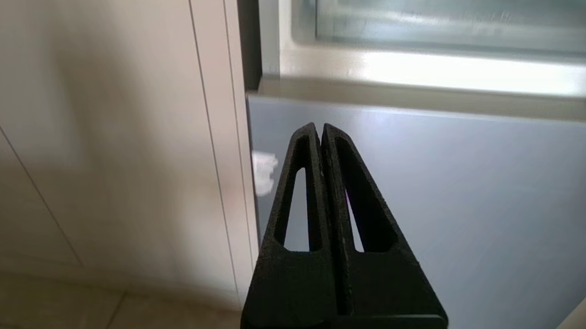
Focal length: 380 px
distance camera to pixel (315, 76) (cm): 56
measured depth of pixel (497, 205) (cm): 60
camera range to pixel (524, 245) (cm): 65
proximity winner pixel (449, 301) vs pixel (167, 253): pixel (449, 301)
pixel (75, 168) depth (from camera) (cm): 81
